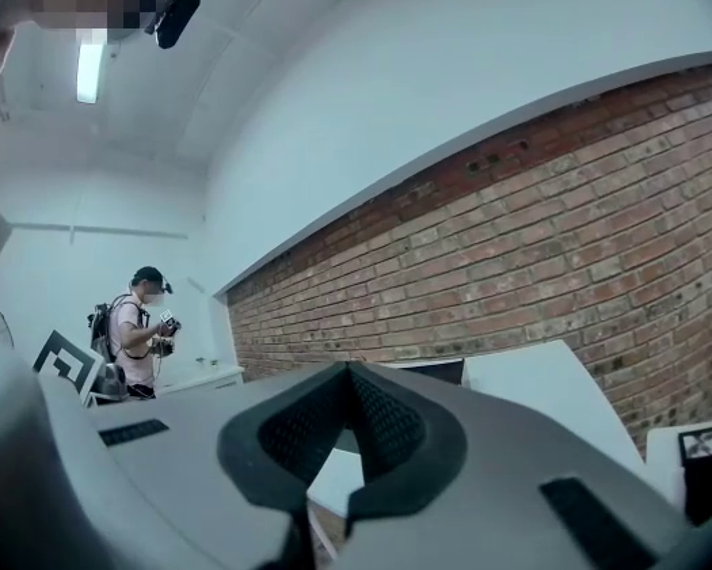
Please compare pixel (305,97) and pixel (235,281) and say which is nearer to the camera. pixel (305,97)
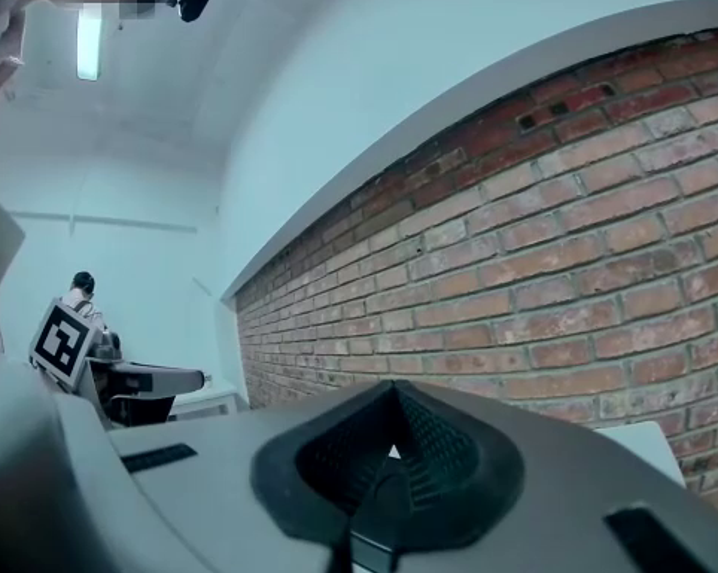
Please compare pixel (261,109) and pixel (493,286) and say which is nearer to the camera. pixel (493,286)
